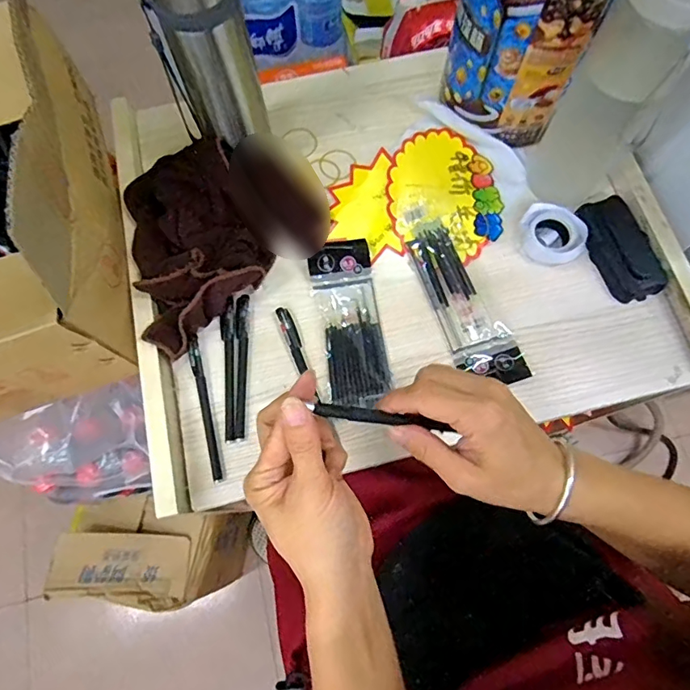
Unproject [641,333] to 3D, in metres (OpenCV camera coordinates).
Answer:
(0.287, -0.011, 0.474)

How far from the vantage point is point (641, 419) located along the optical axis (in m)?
1.073

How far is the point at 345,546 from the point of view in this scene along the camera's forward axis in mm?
290

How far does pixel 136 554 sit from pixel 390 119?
2.339 feet

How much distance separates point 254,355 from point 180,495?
0.461 ft

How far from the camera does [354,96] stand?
561 millimetres

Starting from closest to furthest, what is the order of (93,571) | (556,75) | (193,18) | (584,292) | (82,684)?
(193,18) → (556,75) → (584,292) → (93,571) → (82,684)

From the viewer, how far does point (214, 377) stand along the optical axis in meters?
0.469

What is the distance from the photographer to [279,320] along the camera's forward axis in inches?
18.90

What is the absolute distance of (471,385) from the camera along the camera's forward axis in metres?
0.314

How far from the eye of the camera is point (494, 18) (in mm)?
414

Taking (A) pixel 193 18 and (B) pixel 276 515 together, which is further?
(A) pixel 193 18

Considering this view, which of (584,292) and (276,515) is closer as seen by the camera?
(276,515)

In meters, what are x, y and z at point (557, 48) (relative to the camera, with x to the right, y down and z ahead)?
(0.179, -0.251, 0.414)

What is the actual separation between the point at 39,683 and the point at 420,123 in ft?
4.125

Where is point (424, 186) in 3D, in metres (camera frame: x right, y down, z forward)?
(0.084, -0.167, 0.518)

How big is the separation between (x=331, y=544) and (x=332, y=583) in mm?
21

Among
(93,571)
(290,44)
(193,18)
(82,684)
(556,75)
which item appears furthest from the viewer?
(82,684)

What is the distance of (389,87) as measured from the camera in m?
0.567

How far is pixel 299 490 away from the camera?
289 mm

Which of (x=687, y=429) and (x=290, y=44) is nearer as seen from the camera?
(x=290, y=44)

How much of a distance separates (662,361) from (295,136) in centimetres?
43.9

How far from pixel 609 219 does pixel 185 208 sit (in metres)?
0.413
